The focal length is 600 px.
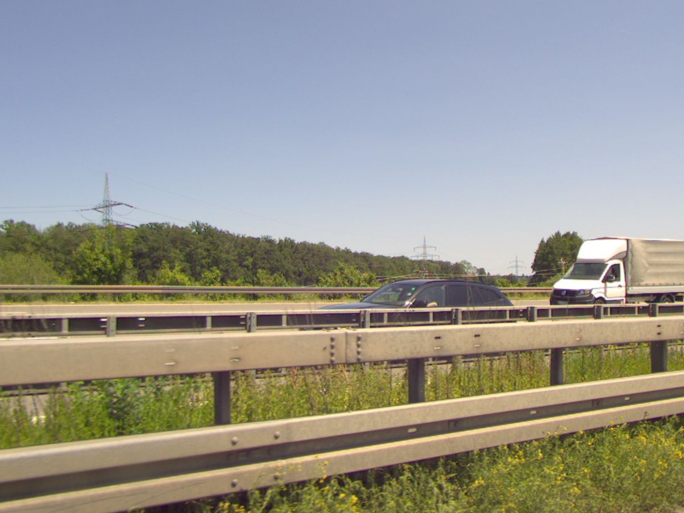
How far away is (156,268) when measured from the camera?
3023 centimetres

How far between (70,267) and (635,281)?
25942mm

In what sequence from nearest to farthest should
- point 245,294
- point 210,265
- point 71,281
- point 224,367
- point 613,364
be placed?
1. point 224,367
2. point 613,364
3. point 71,281
4. point 245,294
5. point 210,265

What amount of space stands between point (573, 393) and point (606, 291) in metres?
22.2

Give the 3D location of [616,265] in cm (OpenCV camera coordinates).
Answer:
(1202, 41, 2600)

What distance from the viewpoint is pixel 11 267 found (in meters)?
26.5

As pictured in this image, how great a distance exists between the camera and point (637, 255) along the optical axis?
2514 cm

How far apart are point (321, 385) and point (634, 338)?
2655 millimetres

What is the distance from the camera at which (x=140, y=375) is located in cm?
285

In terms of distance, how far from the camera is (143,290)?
98.5ft

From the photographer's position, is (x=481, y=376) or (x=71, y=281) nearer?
(x=481, y=376)

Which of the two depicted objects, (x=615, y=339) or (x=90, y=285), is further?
(x=90, y=285)

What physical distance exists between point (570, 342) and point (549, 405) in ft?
1.95

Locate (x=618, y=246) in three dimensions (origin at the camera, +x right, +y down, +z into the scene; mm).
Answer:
(11829, -403, 25476)

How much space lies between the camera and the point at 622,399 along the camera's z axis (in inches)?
176

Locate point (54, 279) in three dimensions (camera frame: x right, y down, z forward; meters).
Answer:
(-13.45, 1.04, 27.98)

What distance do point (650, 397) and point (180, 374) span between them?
3.64 meters

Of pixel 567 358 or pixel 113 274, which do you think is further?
pixel 113 274

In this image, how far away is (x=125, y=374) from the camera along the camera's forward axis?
281 cm

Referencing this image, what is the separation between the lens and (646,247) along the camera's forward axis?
2511 centimetres

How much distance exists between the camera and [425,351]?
3.70 metres

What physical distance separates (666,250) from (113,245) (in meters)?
25.1

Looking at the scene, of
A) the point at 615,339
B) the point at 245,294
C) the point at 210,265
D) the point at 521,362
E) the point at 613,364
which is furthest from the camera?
the point at 210,265
